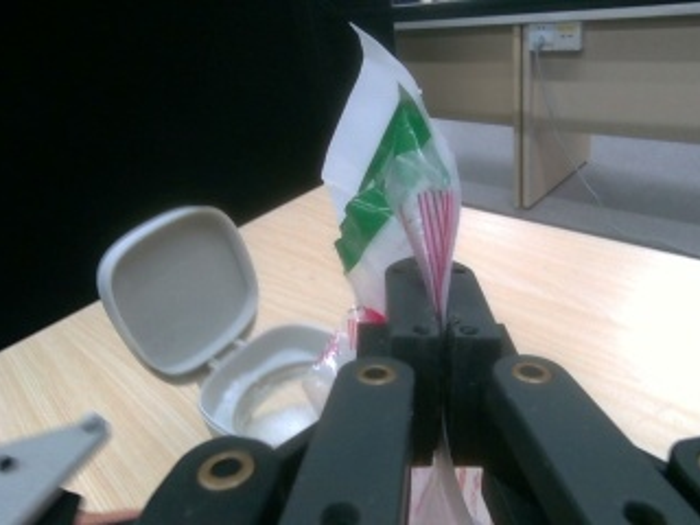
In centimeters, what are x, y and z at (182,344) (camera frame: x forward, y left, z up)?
(24.6, 8.4, -4.2)

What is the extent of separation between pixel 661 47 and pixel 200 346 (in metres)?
1.62

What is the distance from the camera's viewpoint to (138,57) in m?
0.68

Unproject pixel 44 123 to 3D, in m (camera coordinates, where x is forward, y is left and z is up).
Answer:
(0.615, 0.380, 0.174)

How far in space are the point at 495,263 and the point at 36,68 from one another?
1.933 ft

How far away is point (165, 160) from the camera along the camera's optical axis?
0.73 meters

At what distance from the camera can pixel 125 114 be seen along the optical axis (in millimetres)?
679

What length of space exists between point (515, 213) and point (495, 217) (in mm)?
1437

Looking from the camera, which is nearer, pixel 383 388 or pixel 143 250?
pixel 383 388

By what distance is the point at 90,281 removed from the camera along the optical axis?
2.337 ft

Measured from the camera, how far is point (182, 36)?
71.2cm

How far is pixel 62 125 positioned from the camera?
629 millimetres

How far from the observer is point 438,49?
1829 millimetres

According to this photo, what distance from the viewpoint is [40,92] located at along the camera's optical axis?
0.60 metres

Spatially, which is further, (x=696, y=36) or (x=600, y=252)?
(x=696, y=36)

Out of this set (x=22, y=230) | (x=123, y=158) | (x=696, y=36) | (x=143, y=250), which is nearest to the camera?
(x=143, y=250)

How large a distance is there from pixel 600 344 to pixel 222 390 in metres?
0.28

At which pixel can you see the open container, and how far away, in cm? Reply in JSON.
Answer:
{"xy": [270, 394], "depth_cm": 26.2}
